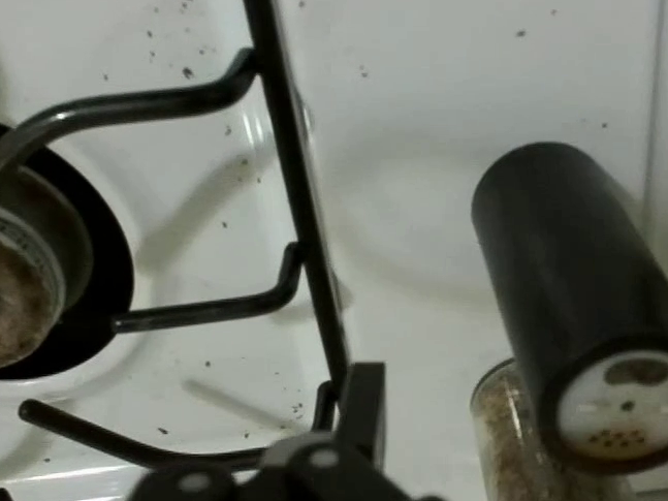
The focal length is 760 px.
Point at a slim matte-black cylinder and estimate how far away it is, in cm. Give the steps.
Position in the image: (590, 304)
Edges: (507, 333), (667, 280)
Size in pixels = sqrt((667 - 507)**2 + (333 - 280)**2) = 169 px
Actual size ~ 3.9 cm
Depth = focal length * actual size / size in pixels = 760 * 3.9 / 169 = 17.5 cm
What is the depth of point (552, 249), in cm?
18.2
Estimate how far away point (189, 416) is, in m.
0.296
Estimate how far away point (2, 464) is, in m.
0.304
